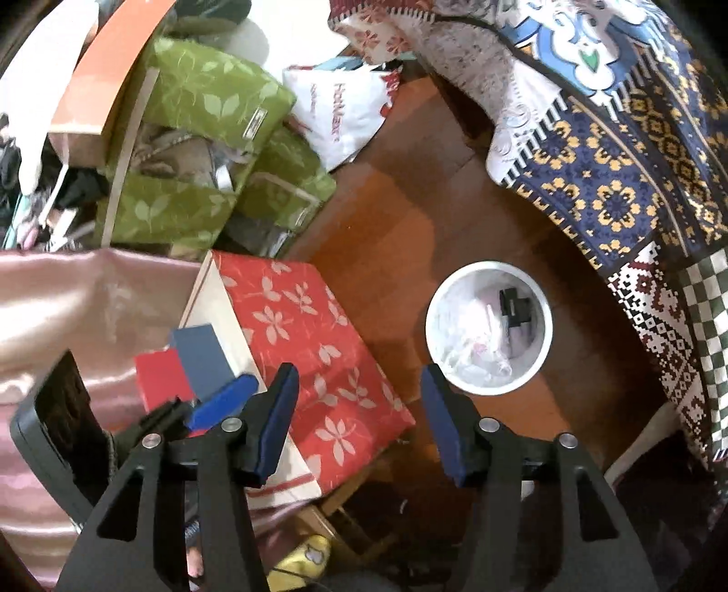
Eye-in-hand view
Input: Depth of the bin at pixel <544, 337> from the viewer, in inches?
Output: 11.9
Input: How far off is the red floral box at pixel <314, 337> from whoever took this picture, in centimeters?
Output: 57.0
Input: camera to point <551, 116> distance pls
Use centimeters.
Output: 12.1
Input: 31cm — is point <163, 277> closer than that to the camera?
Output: No.
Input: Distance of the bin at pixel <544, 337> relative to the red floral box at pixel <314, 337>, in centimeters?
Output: 42.6
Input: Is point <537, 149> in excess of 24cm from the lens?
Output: No.
